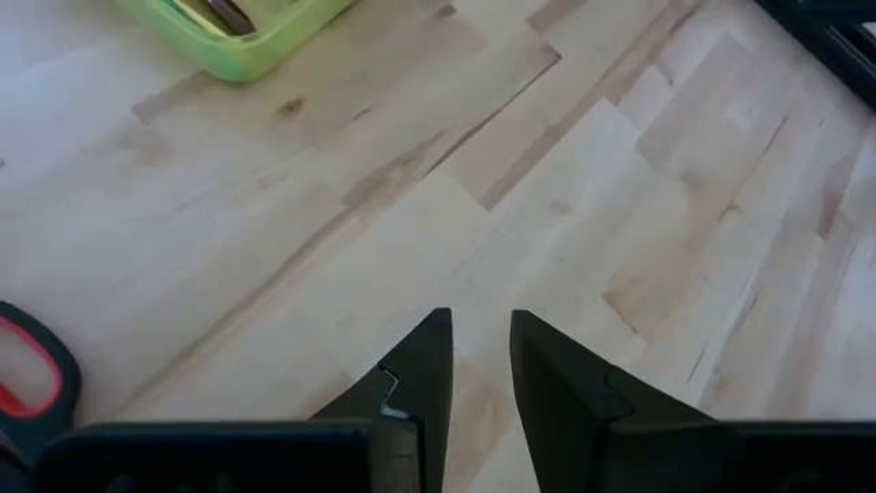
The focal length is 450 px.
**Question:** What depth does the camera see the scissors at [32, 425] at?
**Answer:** 17.0 cm

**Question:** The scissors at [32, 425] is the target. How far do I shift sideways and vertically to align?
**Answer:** left 16.9 cm / down 6.6 cm

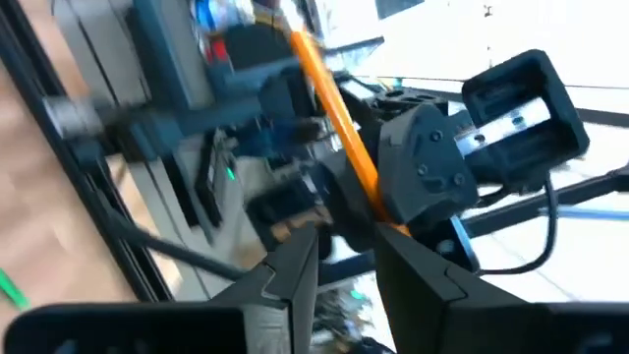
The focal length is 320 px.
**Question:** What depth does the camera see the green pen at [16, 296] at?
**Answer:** 35.9 cm

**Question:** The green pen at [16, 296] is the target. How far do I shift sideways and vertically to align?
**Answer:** left 35.3 cm / down 19.2 cm

